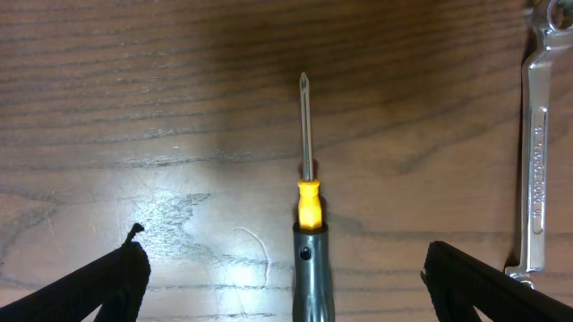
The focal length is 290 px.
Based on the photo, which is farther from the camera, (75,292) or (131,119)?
(131,119)

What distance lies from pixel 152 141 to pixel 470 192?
0.169 m

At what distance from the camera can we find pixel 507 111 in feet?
0.487

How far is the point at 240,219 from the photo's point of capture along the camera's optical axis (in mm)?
152

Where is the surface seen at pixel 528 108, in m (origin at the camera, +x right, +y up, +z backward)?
(0.123, 0.026, -0.145)

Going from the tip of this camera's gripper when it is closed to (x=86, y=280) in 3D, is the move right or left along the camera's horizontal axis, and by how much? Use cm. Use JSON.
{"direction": "left", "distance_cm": 4.7}

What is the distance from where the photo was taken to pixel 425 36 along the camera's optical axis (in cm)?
13.7

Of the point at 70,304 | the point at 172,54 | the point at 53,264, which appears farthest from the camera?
the point at 53,264

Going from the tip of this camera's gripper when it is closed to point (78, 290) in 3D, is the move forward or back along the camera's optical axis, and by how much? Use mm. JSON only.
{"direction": "back", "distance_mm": 29}

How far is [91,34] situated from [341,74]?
11.4cm

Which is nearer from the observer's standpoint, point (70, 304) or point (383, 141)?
point (70, 304)

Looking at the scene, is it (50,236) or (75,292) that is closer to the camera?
(75,292)

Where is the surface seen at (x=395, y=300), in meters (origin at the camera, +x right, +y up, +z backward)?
(0.066, -0.084, -0.172)

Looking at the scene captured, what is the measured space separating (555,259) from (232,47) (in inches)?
8.72

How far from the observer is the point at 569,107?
150 millimetres

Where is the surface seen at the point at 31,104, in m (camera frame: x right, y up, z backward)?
(-0.115, 0.025, -0.131)

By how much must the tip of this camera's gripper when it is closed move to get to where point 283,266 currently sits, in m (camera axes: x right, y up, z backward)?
(0.000, -0.024, -0.066)

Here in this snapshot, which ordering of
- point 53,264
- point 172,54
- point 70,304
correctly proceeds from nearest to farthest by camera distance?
point 70,304 < point 172,54 < point 53,264

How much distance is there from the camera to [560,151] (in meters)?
0.156

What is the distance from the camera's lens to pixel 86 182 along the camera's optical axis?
14.2 cm

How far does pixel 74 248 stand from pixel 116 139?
6.4cm

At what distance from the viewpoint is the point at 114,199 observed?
0.145 metres

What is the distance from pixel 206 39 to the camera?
0.130m

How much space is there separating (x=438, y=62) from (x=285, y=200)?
0.102m

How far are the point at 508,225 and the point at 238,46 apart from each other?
0.177 metres

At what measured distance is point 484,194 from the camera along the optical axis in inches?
6.27

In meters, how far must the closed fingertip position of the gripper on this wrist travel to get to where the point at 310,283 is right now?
0.058
